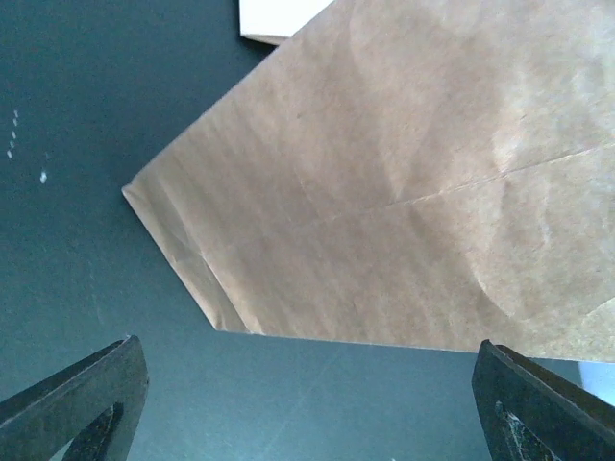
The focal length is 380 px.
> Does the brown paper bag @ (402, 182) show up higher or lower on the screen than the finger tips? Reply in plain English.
In the 2D image, the brown paper bag @ (402, 182) appears higher than the finger tips.
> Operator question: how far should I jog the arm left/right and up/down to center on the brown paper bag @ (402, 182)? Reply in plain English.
The alignment correction needed for the brown paper bag @ (402, 182) in the tool frame is 2.7 cm to the right and 3.5 cm up.
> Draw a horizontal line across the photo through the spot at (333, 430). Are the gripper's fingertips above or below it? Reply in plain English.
In the photo, the gripper's fingertips are above the spot at (333, 430).
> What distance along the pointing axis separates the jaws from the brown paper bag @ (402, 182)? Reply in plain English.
In the pointing direction, the distance still to close between the jaws and the brown paper bag @ (402, 182) is 3.8 cm.
